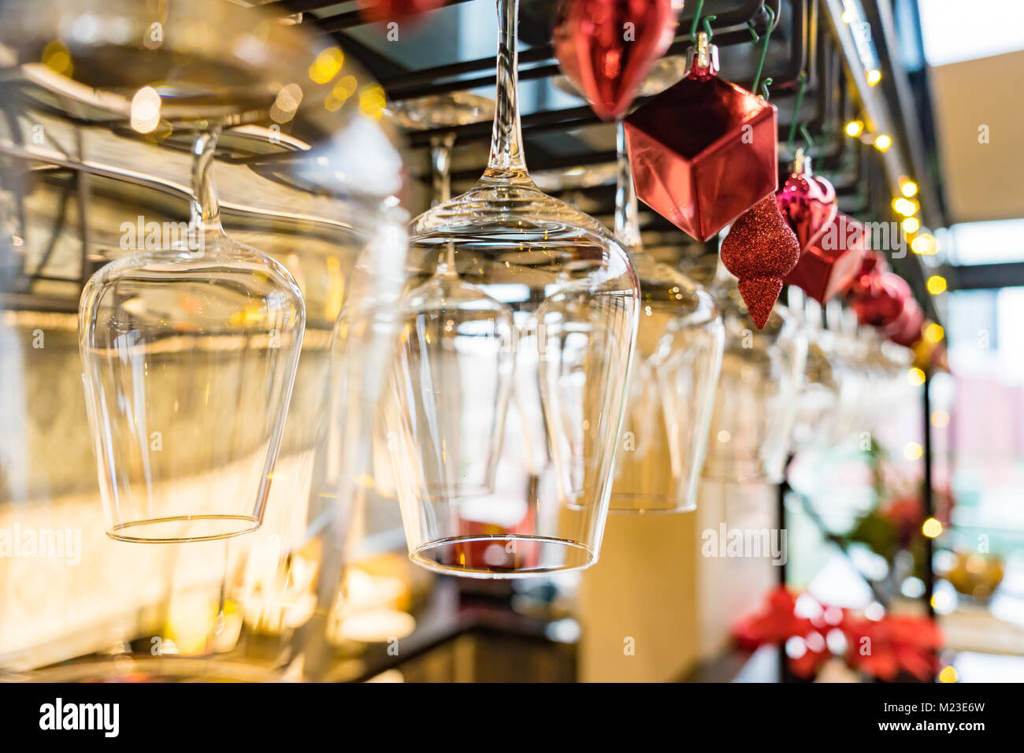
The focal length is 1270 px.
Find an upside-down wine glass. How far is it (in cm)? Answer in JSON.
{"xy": [195, 371], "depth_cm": 46.2}
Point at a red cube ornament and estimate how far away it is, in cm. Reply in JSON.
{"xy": [703, 149], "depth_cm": 48.5}
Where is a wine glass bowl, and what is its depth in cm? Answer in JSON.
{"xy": [546, 383], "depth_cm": 47.4}
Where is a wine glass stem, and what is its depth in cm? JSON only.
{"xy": [443, 191], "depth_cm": 76.8}
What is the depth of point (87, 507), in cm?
96.3
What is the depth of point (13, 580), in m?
0.934
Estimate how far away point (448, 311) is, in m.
0.444
